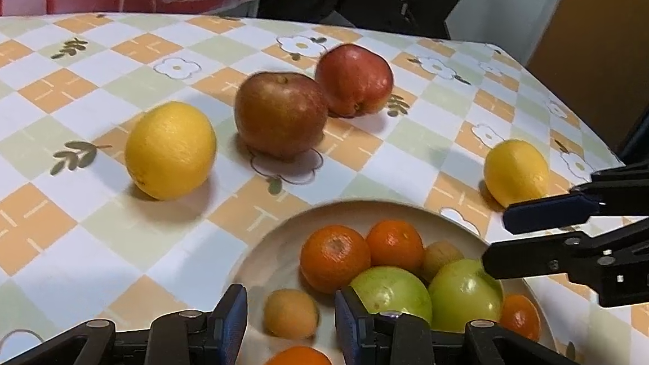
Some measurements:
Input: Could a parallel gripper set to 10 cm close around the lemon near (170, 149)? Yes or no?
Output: yes
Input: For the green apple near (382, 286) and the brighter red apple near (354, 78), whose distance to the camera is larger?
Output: brighter red apple
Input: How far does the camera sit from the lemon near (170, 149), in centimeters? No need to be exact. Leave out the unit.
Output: 23
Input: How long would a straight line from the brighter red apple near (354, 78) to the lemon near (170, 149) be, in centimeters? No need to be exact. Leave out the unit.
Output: 18
